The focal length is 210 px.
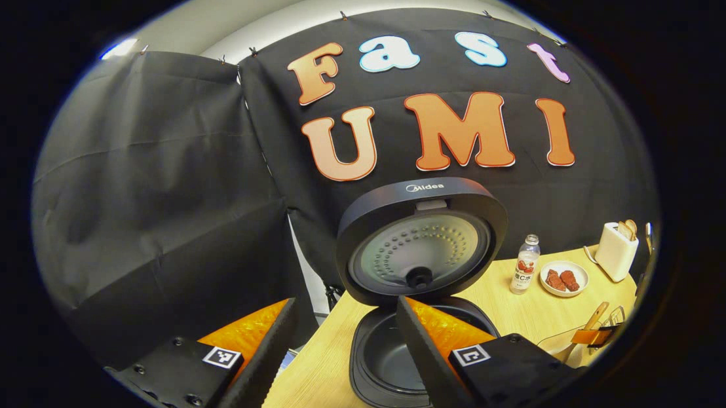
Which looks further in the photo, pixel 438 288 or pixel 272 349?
pixel 438 288

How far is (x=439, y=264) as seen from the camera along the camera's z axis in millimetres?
285

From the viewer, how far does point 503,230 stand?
0.709 feet

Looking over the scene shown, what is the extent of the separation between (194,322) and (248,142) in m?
0.912

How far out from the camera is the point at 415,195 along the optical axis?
19.3 centimetres

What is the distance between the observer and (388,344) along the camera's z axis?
11.75 inches

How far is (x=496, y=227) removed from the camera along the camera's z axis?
21.2 centimetres

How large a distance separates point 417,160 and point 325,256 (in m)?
0.745

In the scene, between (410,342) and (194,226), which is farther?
(194,226)

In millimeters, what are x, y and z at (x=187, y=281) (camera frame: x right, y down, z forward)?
(-533, 262, 427)

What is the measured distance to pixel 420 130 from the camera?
2.246 feet

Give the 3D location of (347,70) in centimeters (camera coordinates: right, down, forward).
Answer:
(-4.6, -63.4, 70.4)

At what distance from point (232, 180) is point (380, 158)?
1.981 feet

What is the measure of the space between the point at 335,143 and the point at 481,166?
0.580 m

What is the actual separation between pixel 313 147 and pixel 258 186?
0.326 metres

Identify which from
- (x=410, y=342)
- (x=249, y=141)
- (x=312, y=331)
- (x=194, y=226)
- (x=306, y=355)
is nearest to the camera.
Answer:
(x=410, y=342)

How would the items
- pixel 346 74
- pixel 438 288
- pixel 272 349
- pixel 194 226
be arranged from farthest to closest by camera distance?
pixel 346 74 > pixel 194 226 > pixel 438 288 > pixel 272 349

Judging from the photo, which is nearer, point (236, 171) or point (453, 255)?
point (453, 255)

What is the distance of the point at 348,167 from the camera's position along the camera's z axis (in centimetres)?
84.9

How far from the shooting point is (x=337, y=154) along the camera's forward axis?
84.8 centimetres

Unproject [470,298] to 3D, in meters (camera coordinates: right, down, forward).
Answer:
(0.322, 0.304, 0.496)

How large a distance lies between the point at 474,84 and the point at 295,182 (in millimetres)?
939

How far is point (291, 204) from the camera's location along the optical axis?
3.370ft
